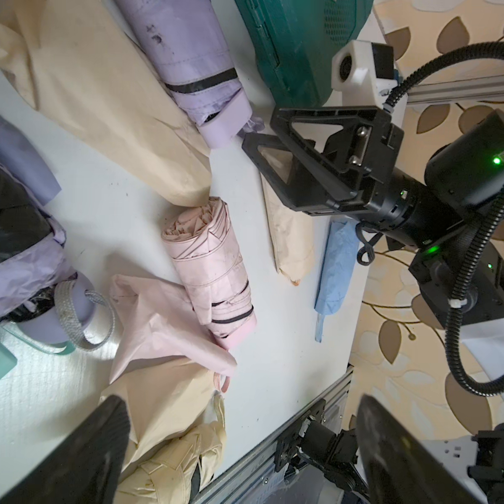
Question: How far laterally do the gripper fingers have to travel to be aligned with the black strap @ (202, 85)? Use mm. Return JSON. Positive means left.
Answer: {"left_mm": 30}

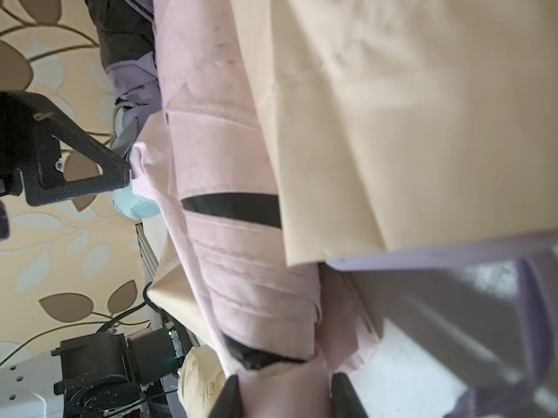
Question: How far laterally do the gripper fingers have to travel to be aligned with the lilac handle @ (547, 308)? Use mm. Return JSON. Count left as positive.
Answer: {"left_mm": -61}

